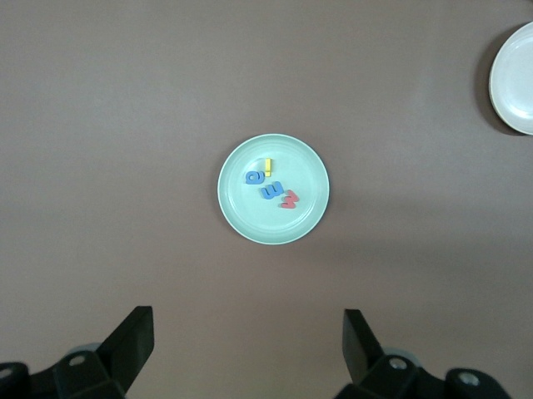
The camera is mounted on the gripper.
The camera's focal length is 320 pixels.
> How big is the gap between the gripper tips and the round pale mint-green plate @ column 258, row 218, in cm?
44.1 cm
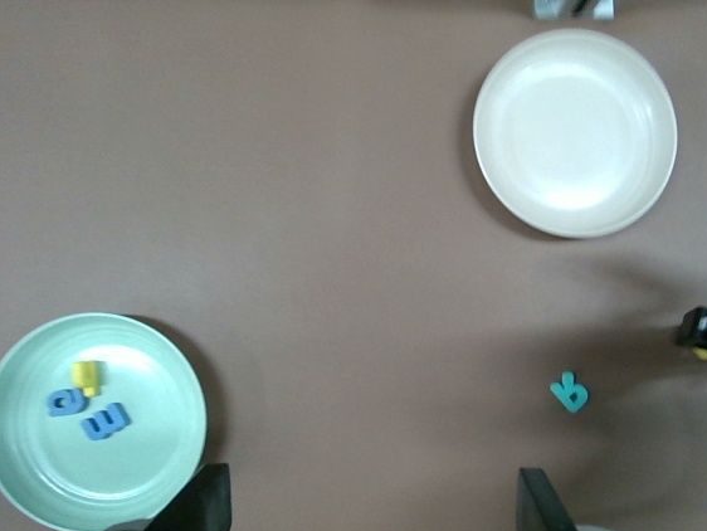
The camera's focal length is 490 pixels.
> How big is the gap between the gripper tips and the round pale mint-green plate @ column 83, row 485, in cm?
42.4 cm
